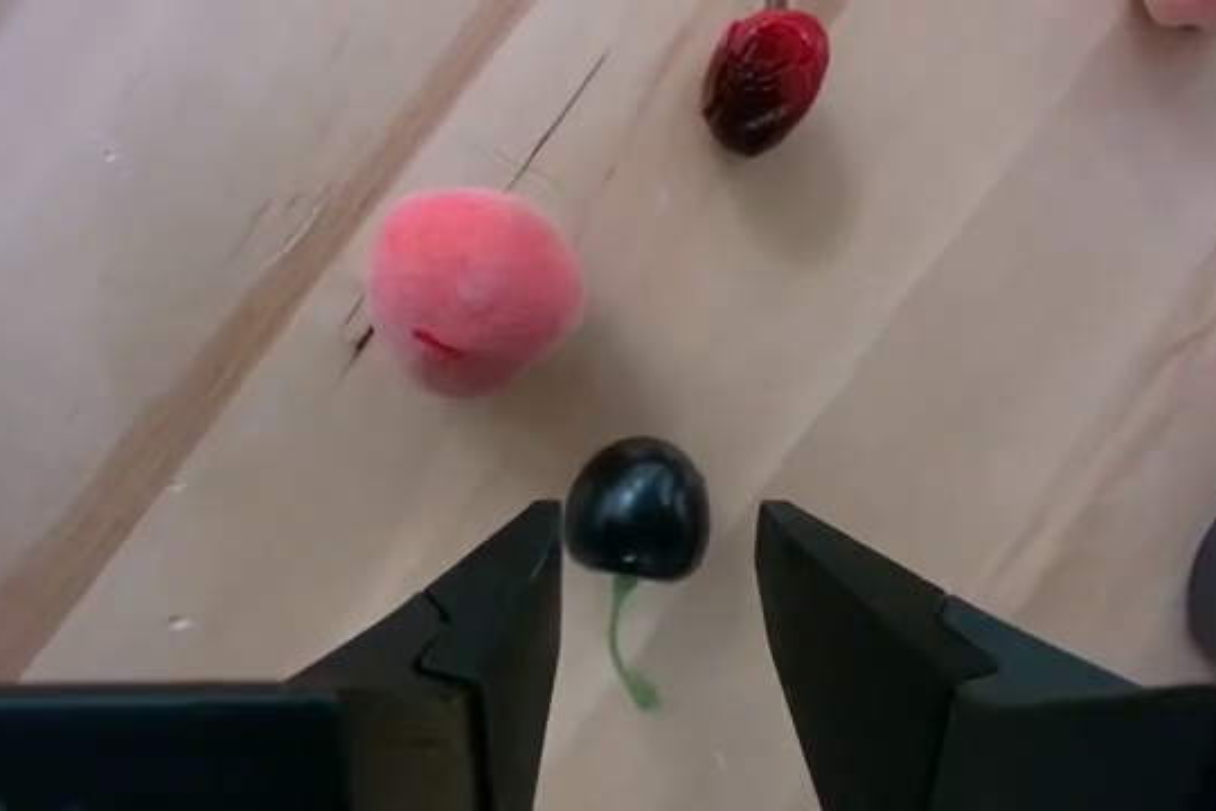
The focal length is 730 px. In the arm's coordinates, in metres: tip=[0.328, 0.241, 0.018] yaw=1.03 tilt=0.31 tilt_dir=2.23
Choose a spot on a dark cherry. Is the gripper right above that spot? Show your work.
Dark cherry: pixel (638, 508)
Going straight down, the gripper lands at: (660, 524)
Offset right in the picture ≈ -0.004 m
Offset up in the picture ≈ 0.002 m
Picture right, in the arm's axes = (cos(yaw), sin(yaw)) = (cos(1.03), sin(1.03)) = (0.515, 0.857)
Picture up, in the arm's axes = (-sin(yaw), cos(yaw)) = (-0.857, 0.515)
Move = offset right × picture right + offset up × picture up = -0.004 × (0.515, 0.857) + 0.002 × (-0.857, 0.515) = (-0.004, -0.002) m
Goal = tip + move = (0.328, 0.241) + (-0.004, -0.002) = (0.324, 0.239) m
Distance to move = √((-0.004)² + (-0.002)²) = 0.004 m
Lined up (within 0.02 m)? 0.004 < 0.02, so yes
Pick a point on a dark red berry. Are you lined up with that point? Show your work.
Dark red berry: pixel (766, 77)
Going straight down, the gripper lands at: (660, 524)
Offset right in the picture ≈ 0.016 m
Offset up in the picture ≈ 0.072 m
Picture right, in the arm's axes = (cos(yaw), sin(yaw)) = (cos(1.03), sin(1.03)) = (0.515, 0.857)
Picture up, in the arm's axes = (-sin(yaw), cos(yaw)) = (-0.857, 0.515)
Move = offset right × picture right + offset up × picture up = 0.016 × (0.515, 0.857) + 0.072 × (-0.857, 0.515) = (-0.053, 0.051) m
Goal = tip + move = (0.328, 0.241) + (-0.053, 0.051) = (0.275, 0.292) m
Distance to move = √((-0.053)² + 0.051²) = 0.074 m
Lined up (within 0.02 m)? 0.074 ≥ 0.02, so no
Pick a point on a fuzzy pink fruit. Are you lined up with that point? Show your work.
Fuzzy pink fruit: pixel (471, 287)
Going straight down, the gripper lands at: (660, 524)
Offset right in the picture ≈ -0.029 m
Offset up in the picture ≈ 0.036 m
Picture right, in the arm's axes = (cos(yaw), sin(yaw)) = (cos(1.03), sin(1.03)) = (0.515, 0.857)
Picture up, in the arm's axes = (-sin(yaw), cos(yaw)) = (-0.857, 0.515)
Move = offset right × picture right + offset up × picture up = -0.029 × (0.515, 0.857) + 0.036 × (-0.857, 0.515) = (-0.046, -0.006) m
Goal = tip + move = (0.328, 0.241) + (-0.046, -0.006) = (0.282, 0.235) m
Distance to move = √((-0.046)² + (-0.006)²) = 0.046 m
Lined up (within 0.02 m)? 0.046 ≥ 0.02, so no
